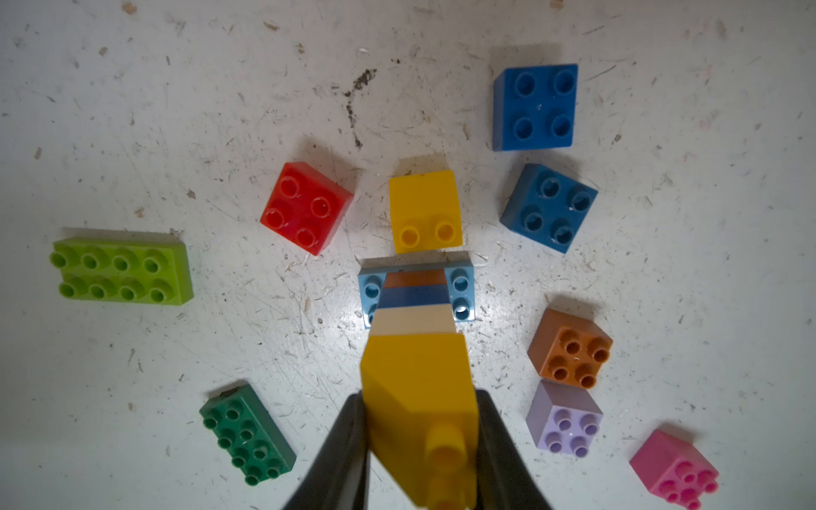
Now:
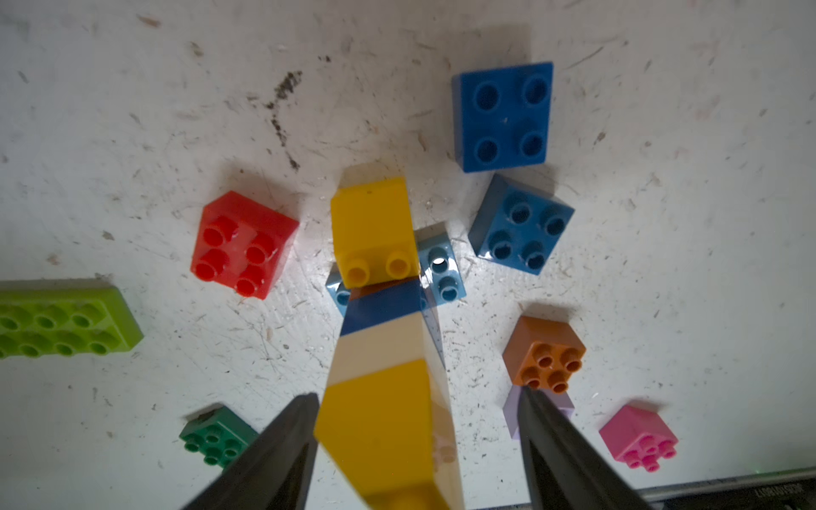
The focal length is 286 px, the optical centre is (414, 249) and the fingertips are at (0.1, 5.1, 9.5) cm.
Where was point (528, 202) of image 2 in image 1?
[557, 178]
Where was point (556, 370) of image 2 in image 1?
[583, 364]
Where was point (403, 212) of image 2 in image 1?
[450, 188]
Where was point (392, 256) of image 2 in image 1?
[441, 223]
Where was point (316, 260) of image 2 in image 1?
[362, 232]
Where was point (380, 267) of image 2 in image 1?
[429, 232]
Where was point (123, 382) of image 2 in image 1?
[161, 345]
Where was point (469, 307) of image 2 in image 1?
[497, 294]
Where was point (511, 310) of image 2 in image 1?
[537, 301]
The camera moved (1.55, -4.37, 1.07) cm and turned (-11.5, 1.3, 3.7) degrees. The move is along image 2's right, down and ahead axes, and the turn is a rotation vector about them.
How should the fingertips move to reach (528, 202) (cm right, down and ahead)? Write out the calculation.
In image 1: (557, 178)
Lens distortion: small
With the camera's turn undone = (557, 178) rotated by (11.5, -1.3, -3.7) degrees = (553, 104)
Shift in y = 104 - 202 = -98 px
Pixels from centre = 104 - 249 = -145 px
Depth = (focal length · move down - pixels from centre · move ahead) / shift = (286 · (-4.37) - (-145) · 1.07) / (-98) = (-1249.82 - (-155.15)) / (-98) = -1094.67 / (-98) = 11.2 cm
Right of the camera ≈ 4.4 cm
Down from the camera ≈ -1.7 cm
From the fingertips = (right, down, depth) - fingertips = (4.4, -1.7, 11.2) - (0.1, 5.1, 9.5) = (4.3, -6.8, 1.7) cm
Is that point where the fingertips would close? no
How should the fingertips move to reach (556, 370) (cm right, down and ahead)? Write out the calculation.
In image 1: (583, 364)
Lens distortion: small
With the camera's turn undone = (583, 364) rotated by (11.5, -1.3, -3.7) degrees = (571, 291)
Shift in y = 291 - 370 = -79 px
Pixels from centre = 291 - 249 = 42 px
Depth = (focal length · move down - pixels from centre · move ahead) / shift = (286 · (-4.37) - 42 · 1.07) / (-79) = (-1249.82 - 44.94) / (-79) = -1294.76 / (-79) = 16.4 cm
Right of the camera ≈ 8.1 cm
Down from the camera ≈ 6.5 cm
From the fingertips = (right, down, depth) - fingertips = (8.1, 6.5, 16.4) - (0.1, 5.1, 9.5) = (8.0, 1.4, 6.9) cm
Is that point where the fingertips would close? no
